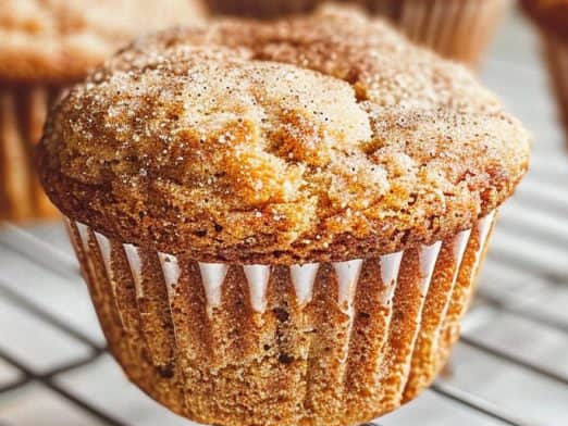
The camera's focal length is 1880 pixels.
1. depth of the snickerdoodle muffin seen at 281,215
around 11.1 inches
